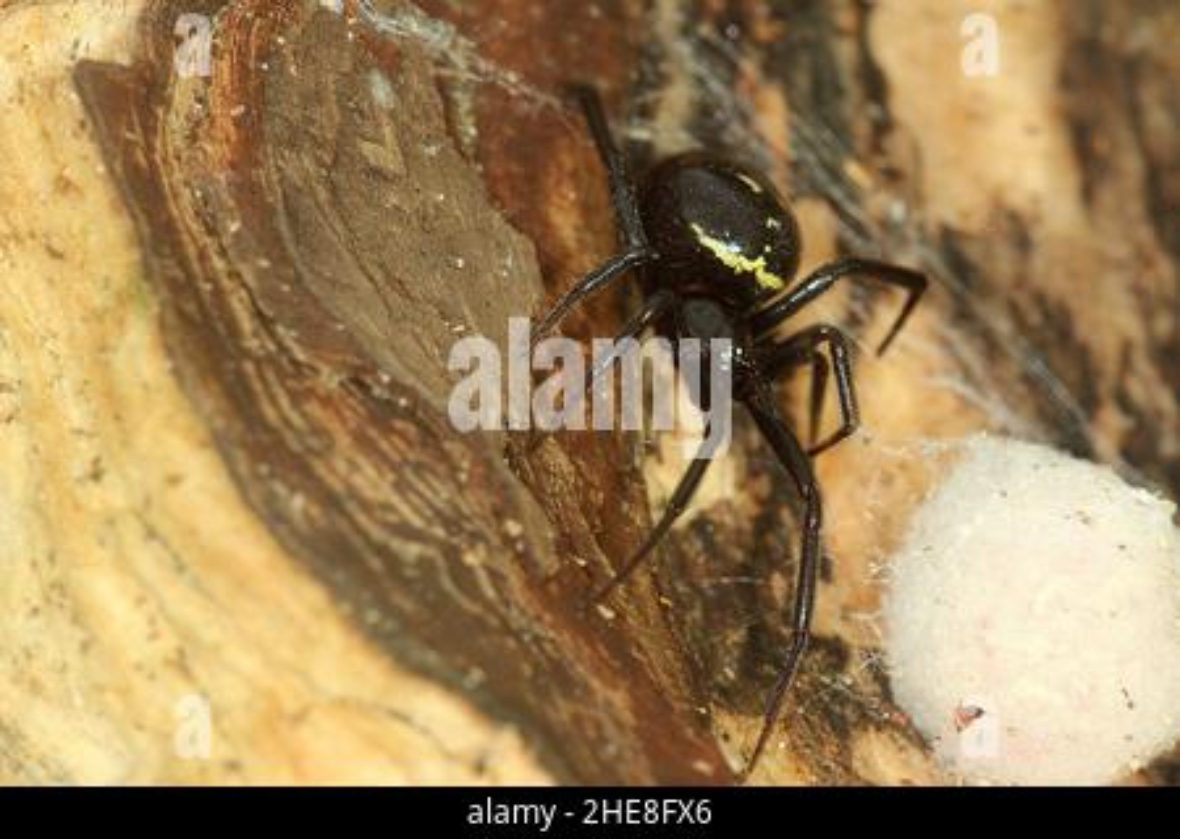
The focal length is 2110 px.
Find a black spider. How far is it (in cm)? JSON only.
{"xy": [740, 302], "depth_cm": 8.6}
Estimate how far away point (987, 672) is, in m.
0.075
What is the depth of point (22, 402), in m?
0.064
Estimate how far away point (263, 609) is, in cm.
5.9
